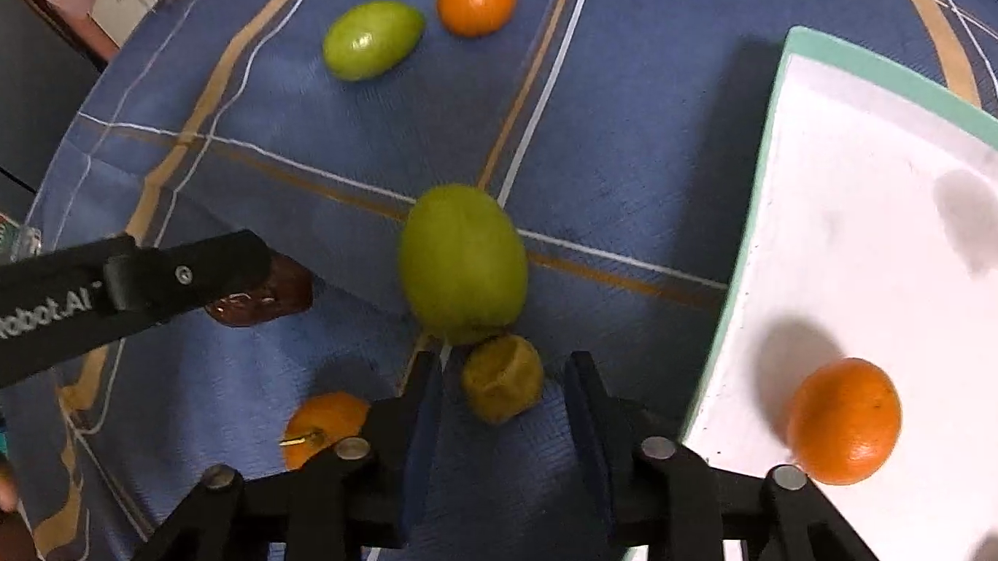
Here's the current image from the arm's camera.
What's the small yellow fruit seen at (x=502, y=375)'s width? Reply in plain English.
Edge to edge, the small yellow fruit seen at (x=502, y=375) spans 0.023 meters.

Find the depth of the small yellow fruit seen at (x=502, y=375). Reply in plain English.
The small yellow fruit seen at (x=502, y=375) appears at a camera distance of 0.120 meters.

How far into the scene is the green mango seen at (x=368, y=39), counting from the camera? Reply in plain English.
The depth of the green mango seen at (x=368, y=39) is 0.185 meters.

